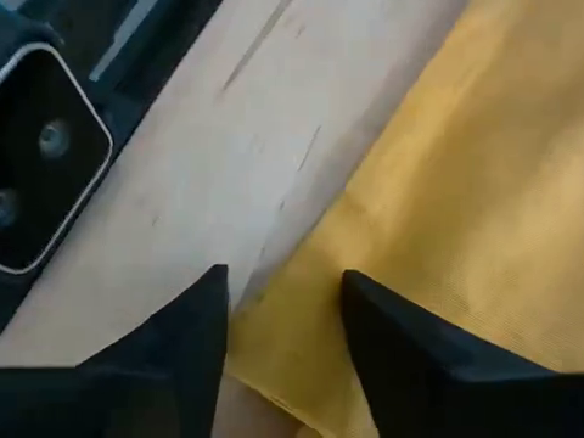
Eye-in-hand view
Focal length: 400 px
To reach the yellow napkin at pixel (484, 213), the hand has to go right.
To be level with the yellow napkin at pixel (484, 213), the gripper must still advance 0.6 centimetres.
